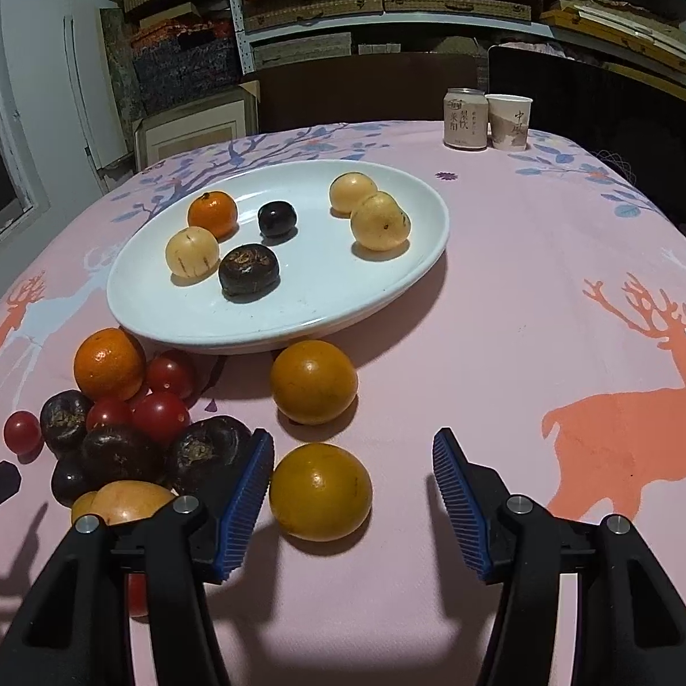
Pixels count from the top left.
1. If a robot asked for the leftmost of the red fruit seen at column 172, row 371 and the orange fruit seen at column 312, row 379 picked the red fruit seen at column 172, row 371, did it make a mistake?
no
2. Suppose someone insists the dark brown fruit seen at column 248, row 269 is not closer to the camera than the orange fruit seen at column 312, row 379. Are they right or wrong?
right
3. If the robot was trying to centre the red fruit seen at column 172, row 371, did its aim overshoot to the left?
no
